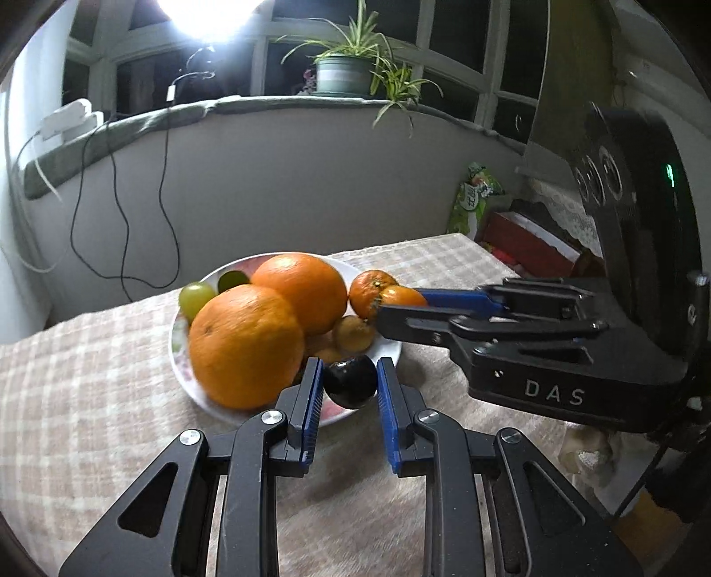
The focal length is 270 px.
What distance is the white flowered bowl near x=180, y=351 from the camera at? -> The depth is 16.3 centimeters.
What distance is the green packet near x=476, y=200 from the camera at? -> The depth is 74.4 centimeters.
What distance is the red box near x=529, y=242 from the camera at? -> The depth is 67.7 centimeters.
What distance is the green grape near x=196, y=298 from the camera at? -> The depth is 17.4 centimeters.
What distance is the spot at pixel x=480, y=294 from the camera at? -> The depth is 13.9 centimeters.
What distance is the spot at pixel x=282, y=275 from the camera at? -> The depth is 18.2 centimeters.
